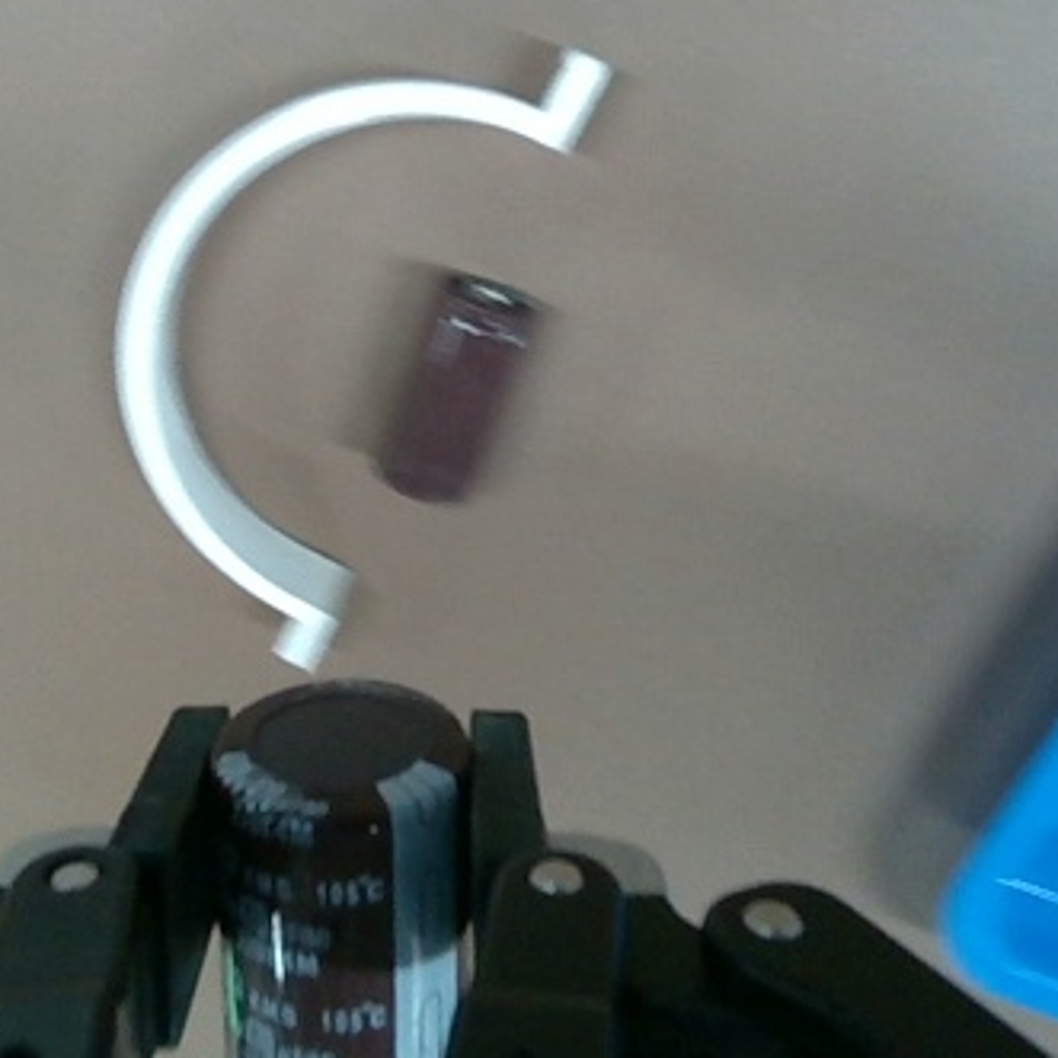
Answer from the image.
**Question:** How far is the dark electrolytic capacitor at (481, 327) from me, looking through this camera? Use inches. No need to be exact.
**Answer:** It's 13 inches away.

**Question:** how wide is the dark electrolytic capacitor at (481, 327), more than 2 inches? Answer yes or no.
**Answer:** no

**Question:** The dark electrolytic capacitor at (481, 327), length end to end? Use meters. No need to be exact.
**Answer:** It's about 0.07 meters long.

